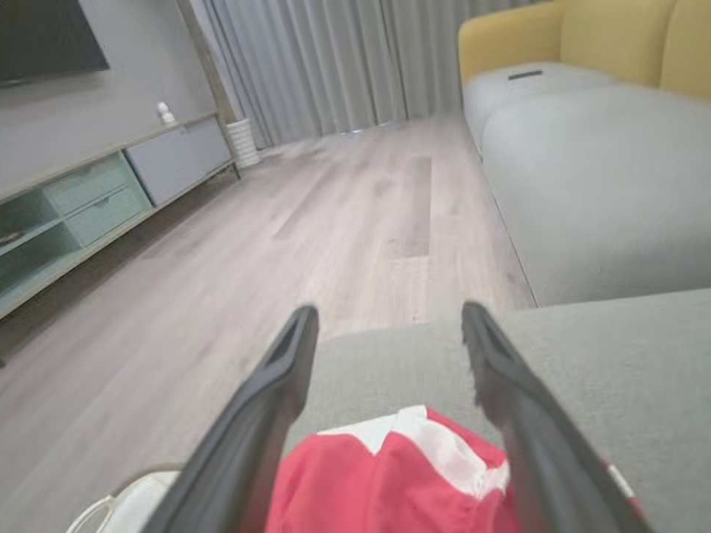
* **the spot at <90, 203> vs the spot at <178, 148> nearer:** The spot at <90, 203>
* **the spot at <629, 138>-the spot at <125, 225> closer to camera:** The spot at <629, 138>
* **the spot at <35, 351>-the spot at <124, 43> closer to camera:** The spot at <35, 351>
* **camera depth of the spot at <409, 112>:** 3.50 m
